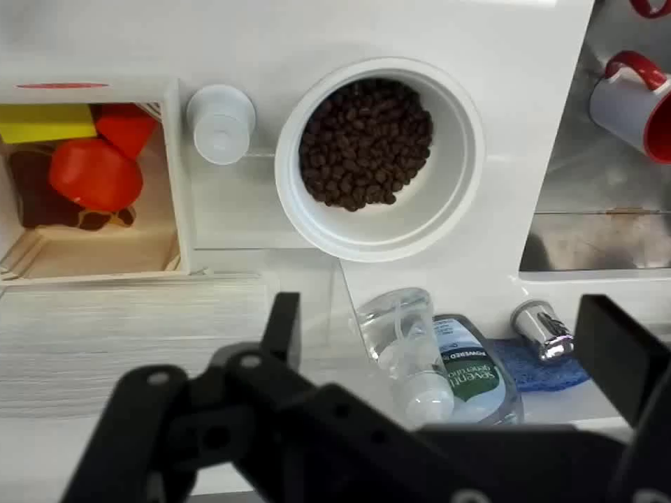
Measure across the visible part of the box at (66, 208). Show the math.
Real size: about 14.3 cm
Opposite edges: (59, 82), (70, 281)
Size in the image = sqrt((70 - 59)^2 + (281 - 82)^2) = 199 px
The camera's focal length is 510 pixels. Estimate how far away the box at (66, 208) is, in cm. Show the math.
Distance = focal length * real size / size in the image = 510 * 14.3 / 199 = 36.6 cm
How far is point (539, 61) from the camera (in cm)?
40.7
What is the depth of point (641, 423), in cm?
8.9
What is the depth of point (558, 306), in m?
0.53
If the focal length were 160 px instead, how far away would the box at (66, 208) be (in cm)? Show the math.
Distance = focal length * real size / size in the image = 160 * 14.3 / 199 = 11.5 cm
